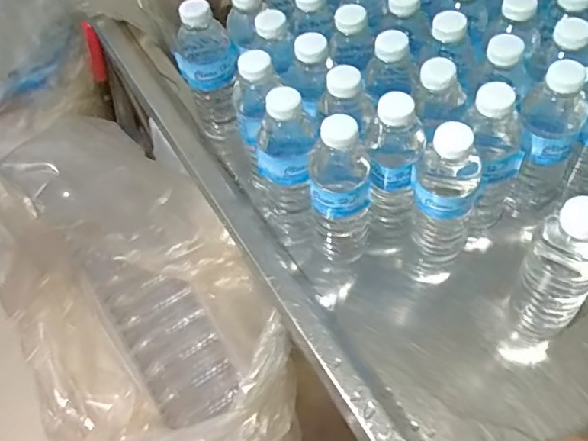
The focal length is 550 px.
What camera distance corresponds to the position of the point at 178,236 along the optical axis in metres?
0.977

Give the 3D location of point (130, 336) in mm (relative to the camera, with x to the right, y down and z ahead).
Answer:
(-320, 228, 1096)

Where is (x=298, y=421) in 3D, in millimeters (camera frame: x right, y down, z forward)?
(7, 291, 798)

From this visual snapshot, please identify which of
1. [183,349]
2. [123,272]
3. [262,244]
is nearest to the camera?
[262,244]

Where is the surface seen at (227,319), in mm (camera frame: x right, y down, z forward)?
(-112, 168, 944)

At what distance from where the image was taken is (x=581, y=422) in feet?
1.543

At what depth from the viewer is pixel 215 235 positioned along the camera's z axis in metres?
0.923

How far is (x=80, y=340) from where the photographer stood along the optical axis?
929mm

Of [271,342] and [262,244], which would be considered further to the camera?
[271,342]

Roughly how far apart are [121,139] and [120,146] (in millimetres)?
13

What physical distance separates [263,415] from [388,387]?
0.909ft

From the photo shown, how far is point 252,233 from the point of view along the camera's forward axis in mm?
598

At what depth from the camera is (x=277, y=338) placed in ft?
2.418

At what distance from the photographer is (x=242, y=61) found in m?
0.519

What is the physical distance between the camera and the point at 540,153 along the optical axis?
1.667 feet

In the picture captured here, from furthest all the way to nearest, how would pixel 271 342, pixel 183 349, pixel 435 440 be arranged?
pixel 183 349, pixel 271 342, pixel 435 440

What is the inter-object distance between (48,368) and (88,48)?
0.719 meters

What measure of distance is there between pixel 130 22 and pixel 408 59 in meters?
0.479

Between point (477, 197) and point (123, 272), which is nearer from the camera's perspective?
point (477, 197)

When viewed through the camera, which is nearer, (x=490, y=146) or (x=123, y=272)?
(x=490, y=146)

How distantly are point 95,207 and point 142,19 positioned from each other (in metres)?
0.353

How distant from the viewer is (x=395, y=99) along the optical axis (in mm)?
470

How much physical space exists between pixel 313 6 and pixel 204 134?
231 millimetres
